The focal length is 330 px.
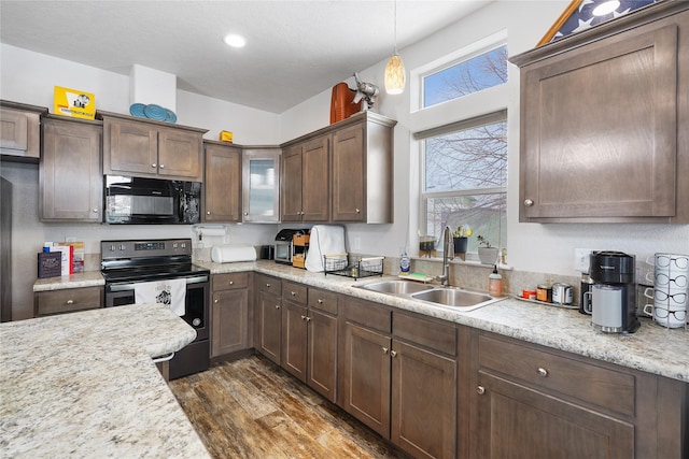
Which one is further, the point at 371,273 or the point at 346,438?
the point at 371,273

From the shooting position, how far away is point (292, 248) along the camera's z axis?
11.3 ft

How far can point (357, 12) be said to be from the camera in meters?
2.31

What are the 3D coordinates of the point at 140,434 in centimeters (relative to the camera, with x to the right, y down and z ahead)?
(-39, 40, 64)

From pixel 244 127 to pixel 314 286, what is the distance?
257cm

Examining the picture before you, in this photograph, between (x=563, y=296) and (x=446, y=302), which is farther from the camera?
(x=446, y=302)

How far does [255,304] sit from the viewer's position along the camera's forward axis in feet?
11.1

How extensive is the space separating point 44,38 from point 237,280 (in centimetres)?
253

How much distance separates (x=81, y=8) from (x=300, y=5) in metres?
1.52

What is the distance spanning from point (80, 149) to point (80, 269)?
41.6 inches

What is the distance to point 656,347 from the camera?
1.19 m

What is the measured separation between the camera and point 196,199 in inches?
133

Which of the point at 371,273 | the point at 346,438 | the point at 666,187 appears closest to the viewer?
the point at 666,187

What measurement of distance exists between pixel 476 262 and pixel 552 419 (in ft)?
3.60

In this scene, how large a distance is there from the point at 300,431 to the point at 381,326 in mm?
938

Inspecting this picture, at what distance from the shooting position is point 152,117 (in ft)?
10.3

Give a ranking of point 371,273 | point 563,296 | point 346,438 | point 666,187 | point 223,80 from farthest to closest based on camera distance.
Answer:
point 223,80
point 371,273
point 346,438
point 563,296
point 666,187

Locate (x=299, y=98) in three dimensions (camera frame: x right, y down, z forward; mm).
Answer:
(-529, -1555, 3916)

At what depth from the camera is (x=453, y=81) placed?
8.38ft

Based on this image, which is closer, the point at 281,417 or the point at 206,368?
the point at 281,417

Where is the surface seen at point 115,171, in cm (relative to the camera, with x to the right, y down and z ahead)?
(-201, -51, 290)

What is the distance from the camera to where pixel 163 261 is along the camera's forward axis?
340 centimetres

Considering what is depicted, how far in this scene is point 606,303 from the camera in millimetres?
1312
